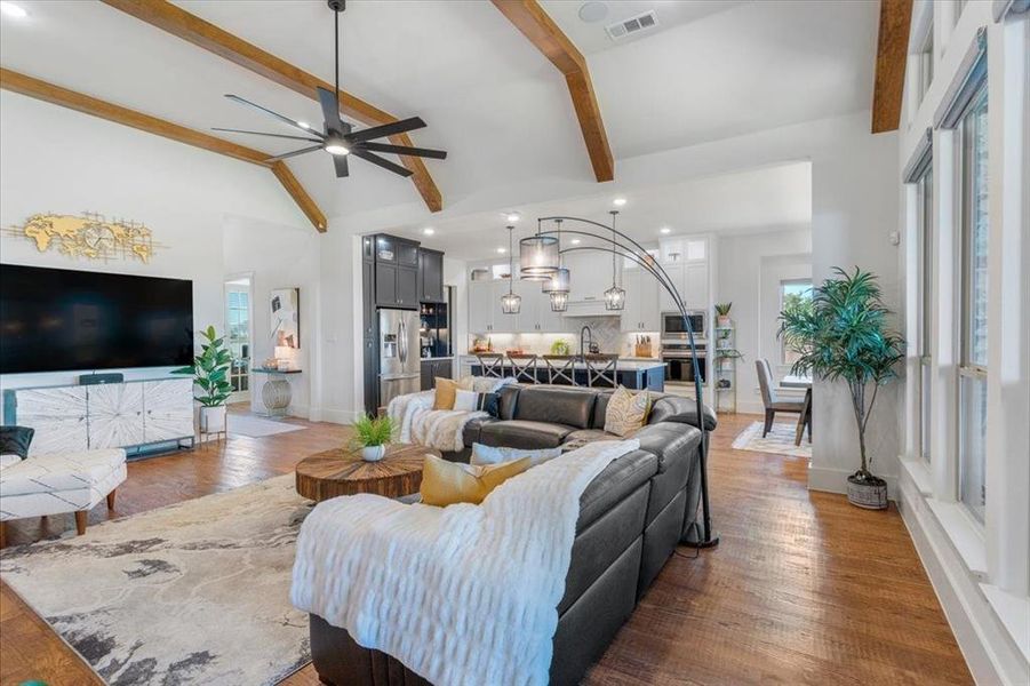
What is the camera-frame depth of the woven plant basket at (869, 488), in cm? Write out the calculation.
Edges: (846, 490), (887, 490)
True size across the line of sight ~ 30.8 cm
Size in pixels = 887 - 846 = 41 px
Focal length ~ 490 px
Depth = focal length * true size / size in pixels = 490 * 30.8 / 41 = 368.1 cm
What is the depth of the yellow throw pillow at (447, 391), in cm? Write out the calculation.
Edges: (445, 378), (445, 410)
True size across the line of sight ~ 32.6 cm
Size in pixels = 410 - 378 = 32 px
Depth = focal length * true size / size in pixels = 490 * 32.6 / 32 = 499.2 cm
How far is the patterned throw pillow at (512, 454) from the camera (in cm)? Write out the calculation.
Edges: (471, 450), (560, 455)
True size across the line of sight ~ 36.8 cm
Size in pixels = sqrt((560 - 471)**2 + (455 - 450)**2) = 89 px
Depth = focal length * true size / size in pixels = 490 * 36.8 / 89 = 202.6 cm
